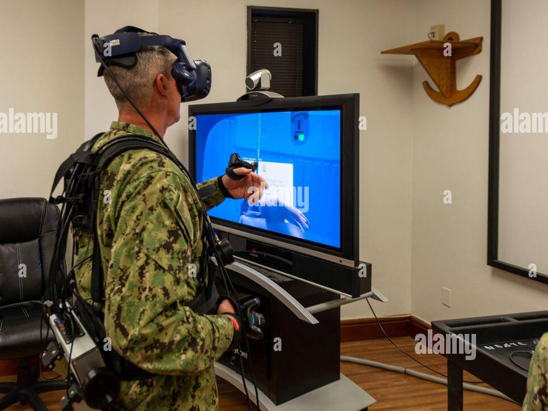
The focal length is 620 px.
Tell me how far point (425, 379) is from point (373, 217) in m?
1.23

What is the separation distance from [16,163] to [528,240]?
304 cm

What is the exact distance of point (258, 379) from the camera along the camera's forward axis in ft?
10.2

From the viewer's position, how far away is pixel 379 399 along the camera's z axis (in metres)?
3.40

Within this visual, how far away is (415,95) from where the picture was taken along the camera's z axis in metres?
4.41

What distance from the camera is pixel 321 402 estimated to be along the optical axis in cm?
297

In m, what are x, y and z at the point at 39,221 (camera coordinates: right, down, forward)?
(-1.35, 0.09, 3.56)

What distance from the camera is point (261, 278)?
2818 millimetres

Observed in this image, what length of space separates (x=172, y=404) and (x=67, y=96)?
294cm

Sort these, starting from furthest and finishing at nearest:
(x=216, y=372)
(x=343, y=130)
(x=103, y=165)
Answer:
(x=216, y=372), (x=343, y=130), (x=103, y=165)

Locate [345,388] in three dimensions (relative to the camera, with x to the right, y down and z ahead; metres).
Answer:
(0.37, 0.93, 3.11)

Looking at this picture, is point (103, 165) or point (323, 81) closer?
point (103, 165)

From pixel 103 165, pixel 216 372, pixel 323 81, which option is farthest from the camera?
pixel 323 81

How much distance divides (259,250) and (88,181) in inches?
70.0

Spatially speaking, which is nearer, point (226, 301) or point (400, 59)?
point (226, 301)

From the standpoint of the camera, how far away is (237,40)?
4099 millimetres

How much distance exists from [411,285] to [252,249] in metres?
1.79

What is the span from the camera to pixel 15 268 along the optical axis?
3458 mm

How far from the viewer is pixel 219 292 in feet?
5.35

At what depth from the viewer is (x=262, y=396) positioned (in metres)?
2.98

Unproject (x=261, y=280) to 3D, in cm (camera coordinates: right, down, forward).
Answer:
(-6, 34, 281)

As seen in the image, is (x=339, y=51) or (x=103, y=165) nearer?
(x=103, y=165)

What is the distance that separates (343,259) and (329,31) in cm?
222
